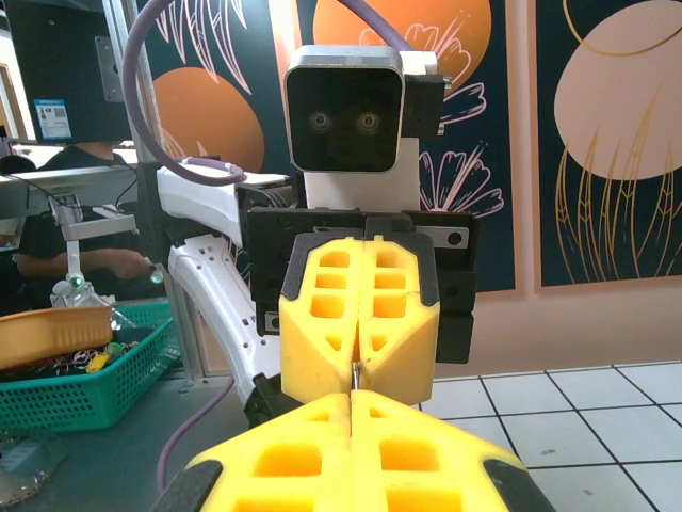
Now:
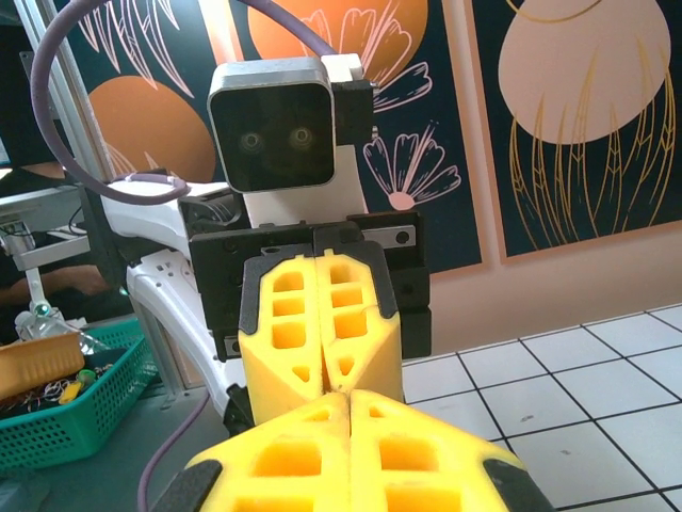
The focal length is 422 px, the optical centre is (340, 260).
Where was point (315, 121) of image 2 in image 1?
moved
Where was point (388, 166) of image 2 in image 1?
[432, 182]
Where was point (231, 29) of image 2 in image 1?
[296, 31]
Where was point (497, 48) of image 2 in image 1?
[556, 77]
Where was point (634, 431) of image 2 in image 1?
[663, 481]
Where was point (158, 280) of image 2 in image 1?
[199, 262]
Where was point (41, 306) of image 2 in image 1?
[75, 279]
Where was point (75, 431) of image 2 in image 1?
[97, 401]
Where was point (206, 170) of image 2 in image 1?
[253, 165]
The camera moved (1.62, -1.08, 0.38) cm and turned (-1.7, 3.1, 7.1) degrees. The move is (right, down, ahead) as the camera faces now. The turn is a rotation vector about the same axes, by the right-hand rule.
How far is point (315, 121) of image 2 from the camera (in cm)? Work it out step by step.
Match in image 1: it moved, so can't triangulate
Depth by eye ≈ 15.1 cm
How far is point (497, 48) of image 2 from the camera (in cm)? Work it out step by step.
Match in image 1: (556, 77)
Lens distortion: small
Without the rotation = (556, 77) rotated by (1.7, -3.1, -7.1) degrees = (506, 43)
Shift in x = 506 - 497 = 9 px, too small to triangulate
Depth by eye ≈ 63.1 cm
